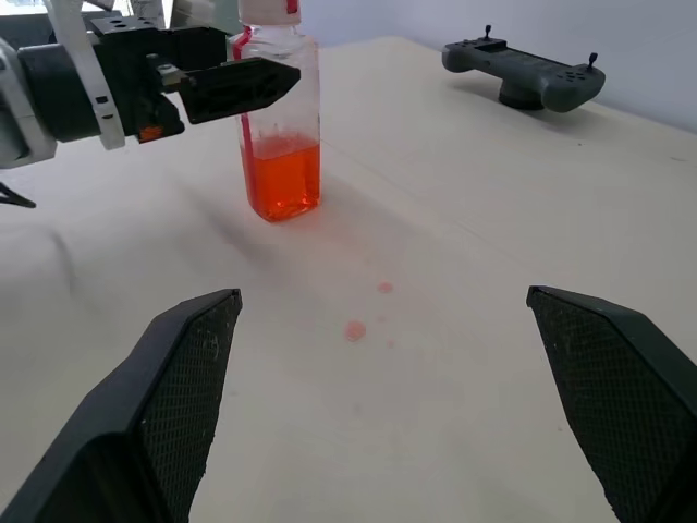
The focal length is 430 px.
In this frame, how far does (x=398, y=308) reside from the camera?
0.273 meters

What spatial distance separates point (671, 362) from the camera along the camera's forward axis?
0.065 meters

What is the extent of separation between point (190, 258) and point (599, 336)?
277 millimetres

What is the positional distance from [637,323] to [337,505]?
0.151 meters

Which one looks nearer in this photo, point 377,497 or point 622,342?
point 622,342

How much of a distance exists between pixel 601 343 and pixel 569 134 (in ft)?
1.647

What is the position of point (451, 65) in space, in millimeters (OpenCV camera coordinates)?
(148, -270, 587)

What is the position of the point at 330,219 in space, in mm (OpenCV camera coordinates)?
(-11, -35, 351)

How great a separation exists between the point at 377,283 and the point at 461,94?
0.419 m

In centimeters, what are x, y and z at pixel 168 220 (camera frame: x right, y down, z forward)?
(-14.0, -3.3, 34.2)

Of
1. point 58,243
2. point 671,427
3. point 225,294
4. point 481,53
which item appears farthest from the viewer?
point 481,53

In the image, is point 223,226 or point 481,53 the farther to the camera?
point 481,53

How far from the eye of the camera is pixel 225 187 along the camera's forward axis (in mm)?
384

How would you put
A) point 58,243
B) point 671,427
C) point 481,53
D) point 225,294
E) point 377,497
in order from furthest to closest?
point 481,53 → point 58,243 → point 377,497 → point 225,294 → point 671,427

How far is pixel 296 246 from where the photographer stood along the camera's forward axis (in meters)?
0.320

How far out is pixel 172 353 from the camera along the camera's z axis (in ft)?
0.224

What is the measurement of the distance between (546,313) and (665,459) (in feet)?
0.129

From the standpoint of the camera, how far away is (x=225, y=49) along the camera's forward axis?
275 millimetres

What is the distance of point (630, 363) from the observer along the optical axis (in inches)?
2.69

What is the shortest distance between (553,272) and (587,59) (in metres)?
0.434

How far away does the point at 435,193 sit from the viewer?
1.269 ft

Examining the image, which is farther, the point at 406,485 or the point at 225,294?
the point at 406,485

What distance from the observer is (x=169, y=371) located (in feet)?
0.216
